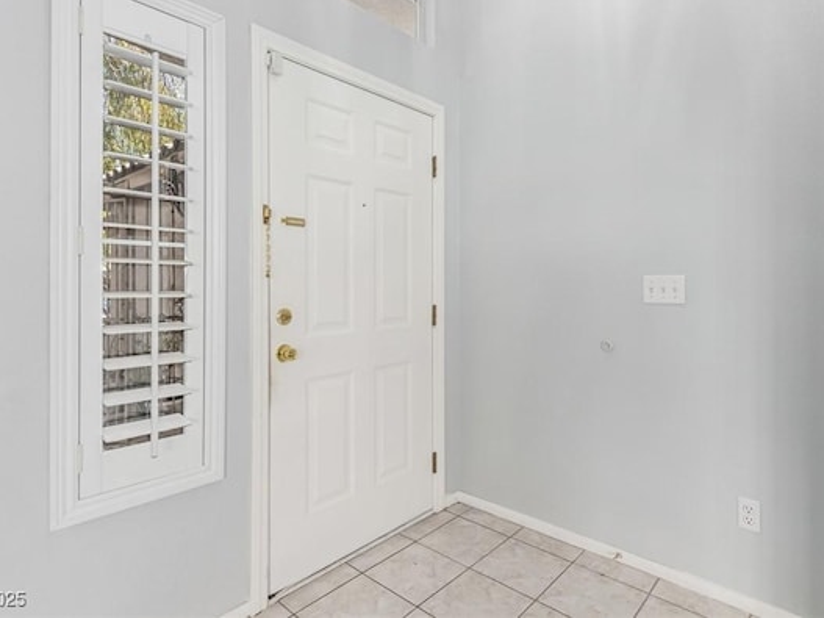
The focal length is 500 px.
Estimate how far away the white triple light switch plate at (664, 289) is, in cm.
193.4
